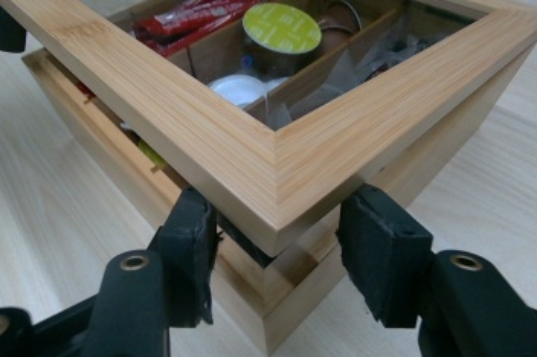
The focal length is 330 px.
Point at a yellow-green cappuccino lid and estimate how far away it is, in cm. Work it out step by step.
Pixel: (279, 26)
Opposite edges: (244, 16), (319, 41)
Span in the image = √((319 - 244)² + (41 - 16)²) = 79 px
True span ≈ 5.3 cm
Distance from the camera = focal length · true span / span in the image = 330 · 5.3 / 79 = 22.1 cm
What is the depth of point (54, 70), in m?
0.20
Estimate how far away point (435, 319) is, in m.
0.07
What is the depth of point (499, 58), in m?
0.14
